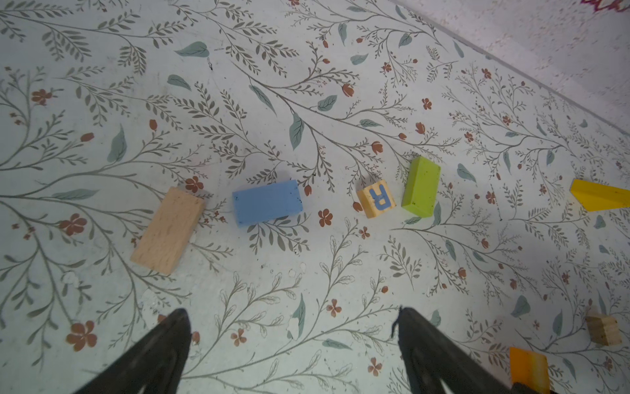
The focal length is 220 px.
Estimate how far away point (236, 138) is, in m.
0.220
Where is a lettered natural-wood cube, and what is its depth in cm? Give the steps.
Location: (377, 201)
Edges: (362, 206), (390, 192)
Span in the image = sqrt((390 - 362)^2 + (206 - 192)^2) = 31 px
Actual span ≈ 3.4 cm
Depth = focal length * actual span / span in the image = 220 * 3.4 / 31 = 24.1 cm
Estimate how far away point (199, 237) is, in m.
0.192
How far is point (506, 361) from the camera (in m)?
0.243
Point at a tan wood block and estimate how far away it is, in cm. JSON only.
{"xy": [165, 240], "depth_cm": 17.2}
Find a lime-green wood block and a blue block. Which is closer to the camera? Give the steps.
Lime-green wood block: at (421, 189), depth ≈ 24.7 cm
Blue block: at (265, 203), depth ≈ 19.9 cm
Comparison: 19.9 < 24.7
Closer: blue block
